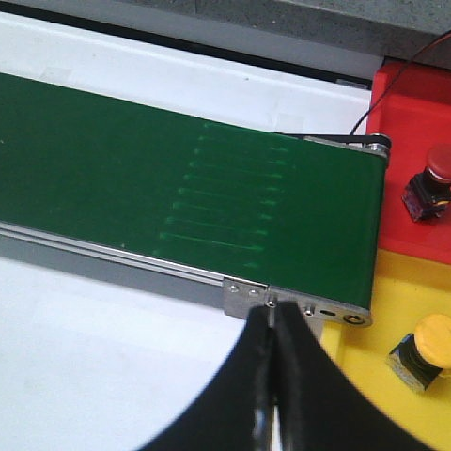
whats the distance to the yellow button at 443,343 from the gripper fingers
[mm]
239 mm.
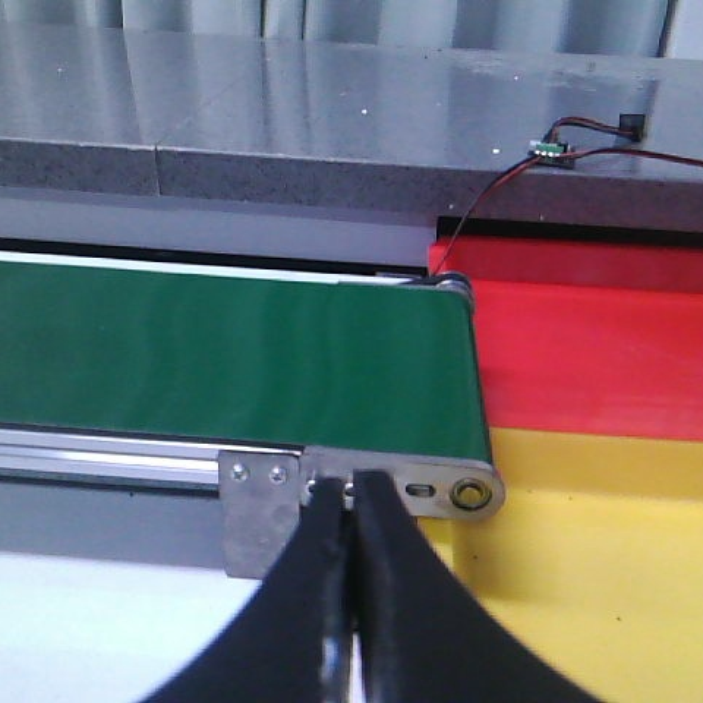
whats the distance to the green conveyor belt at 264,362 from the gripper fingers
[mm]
233 mm.
